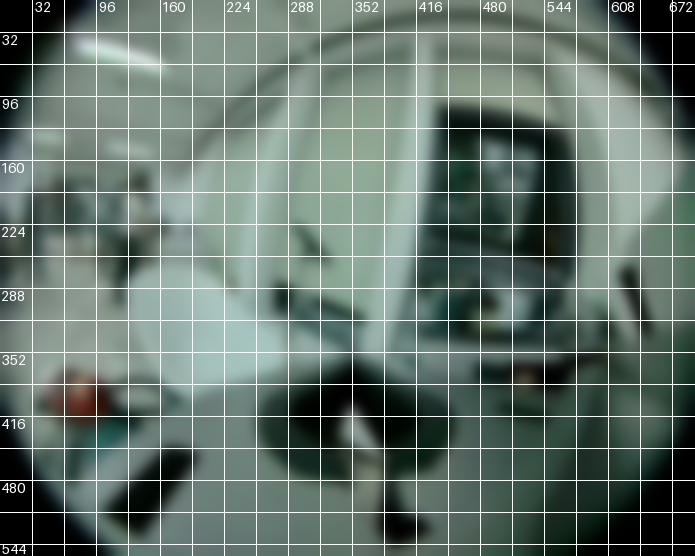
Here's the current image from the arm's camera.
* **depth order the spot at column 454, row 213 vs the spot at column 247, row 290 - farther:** the spot at column 247, row 290
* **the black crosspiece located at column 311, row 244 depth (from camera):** 79.0 cm
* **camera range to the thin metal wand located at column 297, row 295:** 77.9 cm
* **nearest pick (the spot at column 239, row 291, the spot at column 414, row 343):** the spot at column 414, row 343
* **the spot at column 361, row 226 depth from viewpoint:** 80.0 cm
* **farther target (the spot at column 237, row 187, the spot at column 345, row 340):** the spot at column 237, row 187
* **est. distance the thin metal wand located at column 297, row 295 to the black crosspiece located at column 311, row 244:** 26.1 cm
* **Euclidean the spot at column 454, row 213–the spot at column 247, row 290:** 131.5 cm
